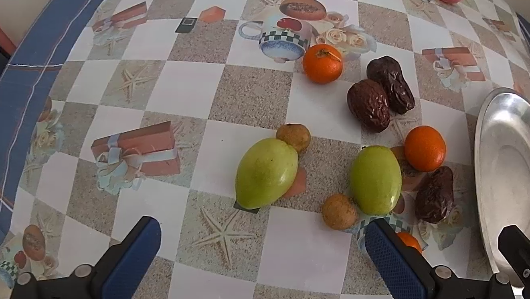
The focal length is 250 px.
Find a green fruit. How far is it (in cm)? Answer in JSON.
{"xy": [266, 172], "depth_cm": 15.8}
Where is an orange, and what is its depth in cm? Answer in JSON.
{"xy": [424, 146], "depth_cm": 16.5}
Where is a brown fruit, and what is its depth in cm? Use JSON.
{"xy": [367, 96], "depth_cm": 18.0}
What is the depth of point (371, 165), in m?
0.160
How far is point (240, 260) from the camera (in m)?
0.173
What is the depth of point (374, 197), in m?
0.155
